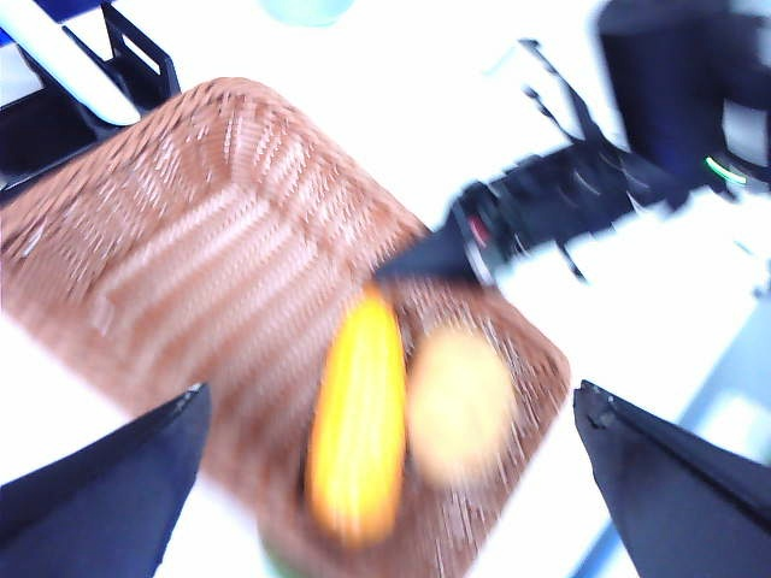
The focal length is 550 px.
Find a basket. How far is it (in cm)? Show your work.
Position in the image: (194, 266)
Endpoints: (213, 413), (397, 203)
Size in pixels = sqrt((397 - 213)**2 + (413 - 203)**2) = 279 px
Actual size ~ 17.8 cm
Depth = focal length * actual size / size in pixels = 550 * 17.8 / 279 = 35.1 cm
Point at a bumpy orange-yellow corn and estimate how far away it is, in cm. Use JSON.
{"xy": [355, 416], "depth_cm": 29.0}
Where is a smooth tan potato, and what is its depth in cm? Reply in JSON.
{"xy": [460, 403], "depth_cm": 31.4}
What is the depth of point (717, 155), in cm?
24.3
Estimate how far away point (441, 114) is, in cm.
62.2
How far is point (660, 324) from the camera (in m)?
0.52
